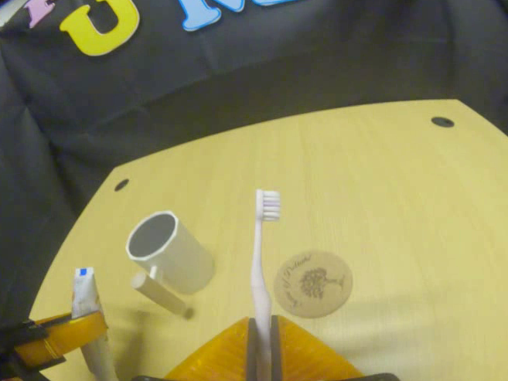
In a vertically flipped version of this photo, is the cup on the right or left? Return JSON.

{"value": "left"}

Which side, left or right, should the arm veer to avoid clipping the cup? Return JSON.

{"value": "right"}

